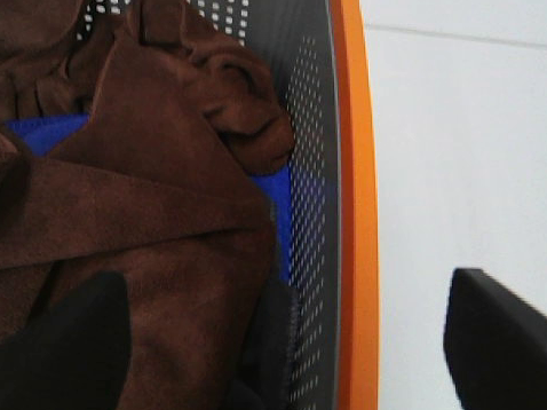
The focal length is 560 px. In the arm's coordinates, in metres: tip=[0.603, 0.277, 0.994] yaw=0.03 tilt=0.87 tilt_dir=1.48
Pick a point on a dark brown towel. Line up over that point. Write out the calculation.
Dark brown towel: pixel (118, 199)
Spot straight below the gripper: (230, 396)
Gap right in the picture ≈ -0.060 m
Gap up in the picture ≈ 0.088 m
Picture right, in the arm's axes = (cos(yaw), sin(yaw)) = (cos(0.03), sin(0.03)) = (1.000, 0.030)
Picture up, in the arm's axes = (-sin(yaw), cos(yaw)) = (-0.030, 1.000)
Move = gap right × picture right + gap up × picture up = -0.060 × (1.000, 0.030) + 0.088 × (-0.030, 1.000) = (-0.063, 0.086) m
Goal = tip + move = (0.603, 0.277) + (-0.063, 0.086) = (0.540, 0.363) m
Distance to move = √((-0.063)² + 0.086²) = 0.107 m
Lined up before the move (within 0.02 m)? 0.107 ≥ 0.02, so no
